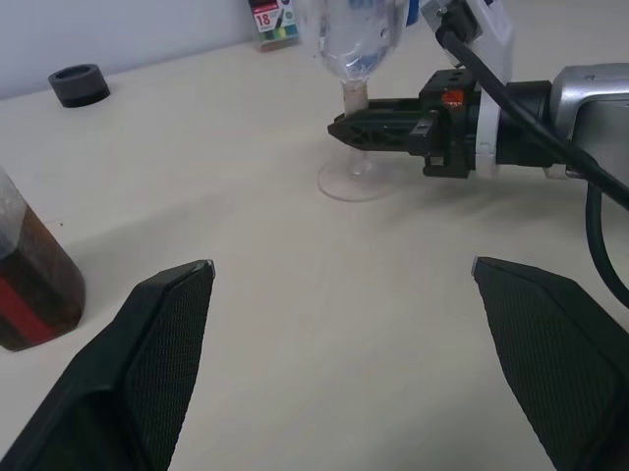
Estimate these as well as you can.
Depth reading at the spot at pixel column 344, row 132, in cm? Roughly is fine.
~28 centimetres
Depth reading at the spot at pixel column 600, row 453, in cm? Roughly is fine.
~6 centimetres
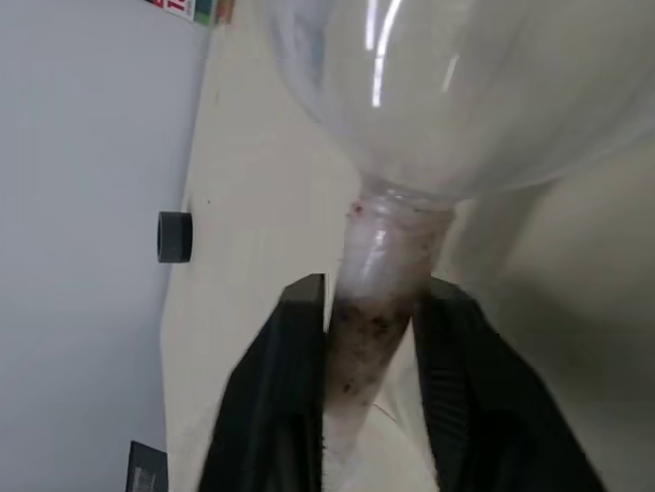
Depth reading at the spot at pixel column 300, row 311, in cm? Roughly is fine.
~8 centimetres
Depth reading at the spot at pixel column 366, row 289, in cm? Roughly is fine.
~8 centimetres
